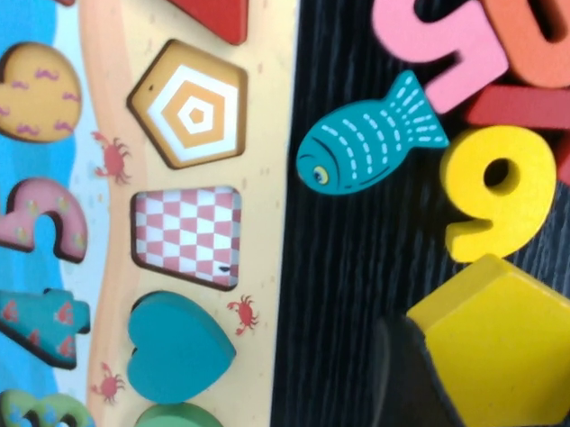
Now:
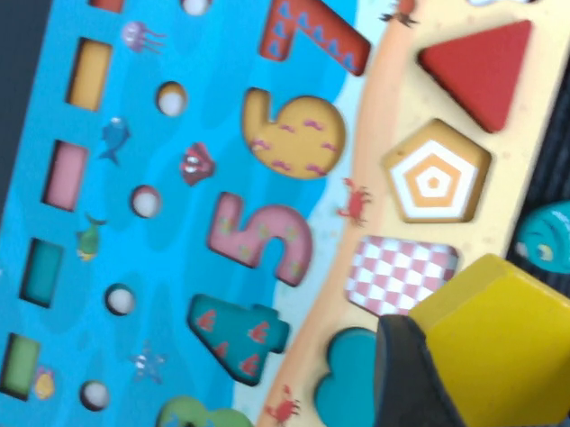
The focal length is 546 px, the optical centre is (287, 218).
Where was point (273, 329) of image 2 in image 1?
[76, 308]
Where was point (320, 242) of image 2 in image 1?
[90, 209]
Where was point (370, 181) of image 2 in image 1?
[121, 130]
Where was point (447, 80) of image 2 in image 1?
out of view
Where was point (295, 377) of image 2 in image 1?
[109, 352]
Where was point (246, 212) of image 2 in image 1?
[1, 193]
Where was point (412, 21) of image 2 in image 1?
out of view
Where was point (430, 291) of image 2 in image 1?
[226, 237]
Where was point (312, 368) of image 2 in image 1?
[123, 342]
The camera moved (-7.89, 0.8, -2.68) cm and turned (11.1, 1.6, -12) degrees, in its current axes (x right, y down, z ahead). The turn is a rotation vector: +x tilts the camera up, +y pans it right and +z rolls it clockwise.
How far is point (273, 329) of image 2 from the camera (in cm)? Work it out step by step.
Same point in image 1: (76, 308)
Lens distortion: small
Without the rotation = (76, 308) rotated by (-11.1, -1.6, 12) degrees = (22, 371)
Parallax in x = 22 − 273 = -251 px
Pixels from centre = 22 − 287 = -265 px
Depth = (focal length × move right − pixels from centre × move ahead) ÷ parallax = (546 × (-7.89) − (-265) × (-2.68)) ÷ (-251) = (-4307.94 − 710.2) ÷ (-251) = -5018.14 ÷ (-251) = 20.0 cm
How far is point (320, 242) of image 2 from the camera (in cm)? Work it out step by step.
Same point in image 1: (90, 209)
Lens distortion: small
Without the rotation = (90, 209) rotated by (-11.1, -1.6, 12) degrees = (66, 272)
Parallax in x = 66 − 320 = -254 px
Pixels from centre = 66 − 287 = -221 px
Depth = (focal length × move right − pixels from centre × move ahead) ÷ parallax = (546 × (-7.89) − (-221) × (-2.68)) ÷ (-254) = (-4307.94 − 592.28) ÷ (-254) = -4900.22 ÷ (-254) = 19.3 cm
